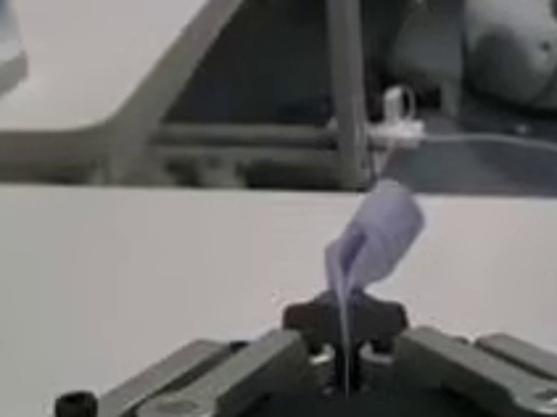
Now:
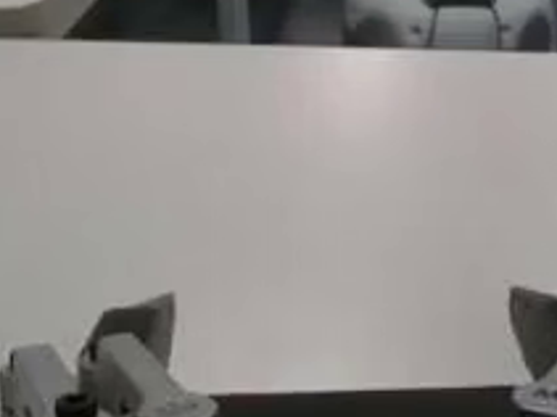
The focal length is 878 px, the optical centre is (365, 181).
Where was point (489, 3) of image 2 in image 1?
out of view
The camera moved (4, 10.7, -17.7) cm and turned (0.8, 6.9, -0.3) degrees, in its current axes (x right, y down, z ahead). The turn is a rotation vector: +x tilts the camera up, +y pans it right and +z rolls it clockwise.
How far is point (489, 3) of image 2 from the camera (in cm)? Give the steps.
Same point in image 1: out of view, so can't triangulate
Depth by eye ≈ 224.2 cm
